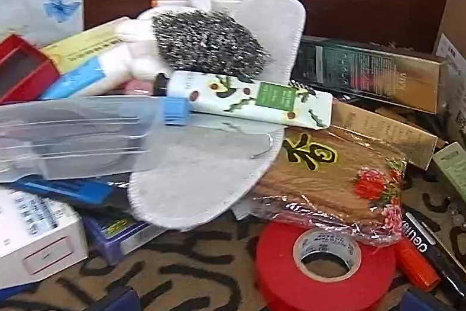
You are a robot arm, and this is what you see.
If this photo were turned upside down, would the wrapped packet @ [336, 168] show up to the right or left of the steel scourer @ [206, 44]?
(A) left
(B) right
A
Trimming the picture from its left side, which would disappear sooner: the red-and-black marker @ [430, 252] or the red tape roll @ [324, 269]?
(A) the red-and-black marker
(B) the red tape roll
B
A scan reads the image's pixels row by row starting from the top. Which does it reach first, the wrapped packet @ [336, 168] or the red-and-black marker @ [430, 252]?
(A) the red-and-black marker
(B) the wrapped packet
B
If you were moving the red-and-black marker @ [430, 252] instead, would you move it right or left, as the camera sees it, to put it dead centre?
(A) left
(B) right
A
Switching this landscape shot to portrait by rotating it 90 degrees to the right, is the white tube @ [253, 97] below or above the red tape roll @ [324, 269]?
(A) above
(B) below
A
Would moving the white tube @ [253, 97] a bit to the right, as the camera sees it, bring it sideways closer to the wrapped packet @ [336, 168]?
(A) yes
(B) no
A
